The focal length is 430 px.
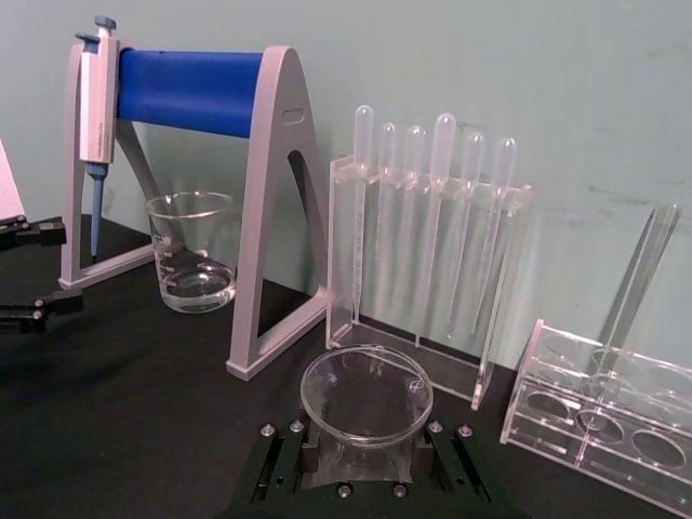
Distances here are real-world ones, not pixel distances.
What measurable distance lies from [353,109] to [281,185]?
124 millimetres

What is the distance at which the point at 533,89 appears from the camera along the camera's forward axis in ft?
1.030

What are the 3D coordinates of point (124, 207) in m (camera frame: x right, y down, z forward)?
(-0.351, -0.085, 0.681)

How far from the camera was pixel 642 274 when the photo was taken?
31.8 centimetres

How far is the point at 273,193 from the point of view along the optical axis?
34.9cm

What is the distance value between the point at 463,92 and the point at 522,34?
5.7 centimetres

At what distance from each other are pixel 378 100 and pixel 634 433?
1.103 ft

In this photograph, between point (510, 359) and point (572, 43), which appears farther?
point (510, 359)

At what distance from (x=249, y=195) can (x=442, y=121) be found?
16.0cm

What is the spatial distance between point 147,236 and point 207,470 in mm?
461

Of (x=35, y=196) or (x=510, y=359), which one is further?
(x=35, y=196)

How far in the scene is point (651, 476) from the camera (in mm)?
294

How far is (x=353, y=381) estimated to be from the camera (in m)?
0.162

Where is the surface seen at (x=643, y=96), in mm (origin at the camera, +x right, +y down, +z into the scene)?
(200, -108, 280)

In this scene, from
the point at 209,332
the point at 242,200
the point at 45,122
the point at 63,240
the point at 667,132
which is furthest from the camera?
the point at 45,122

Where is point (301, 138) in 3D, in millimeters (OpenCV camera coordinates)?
(-36, -103, 361)

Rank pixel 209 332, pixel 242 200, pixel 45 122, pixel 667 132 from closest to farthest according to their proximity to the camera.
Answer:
pixel 667 132 < pixel 209 332 < pixel 242 200 < pixel 45 122

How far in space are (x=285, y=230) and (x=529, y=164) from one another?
278 mm

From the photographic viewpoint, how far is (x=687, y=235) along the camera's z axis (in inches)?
11.61

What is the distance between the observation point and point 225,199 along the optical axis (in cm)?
48.3

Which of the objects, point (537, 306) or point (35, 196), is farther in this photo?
point (35, 196)

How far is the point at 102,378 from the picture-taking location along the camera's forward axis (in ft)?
1.224

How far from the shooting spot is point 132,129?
50.9 centimetres
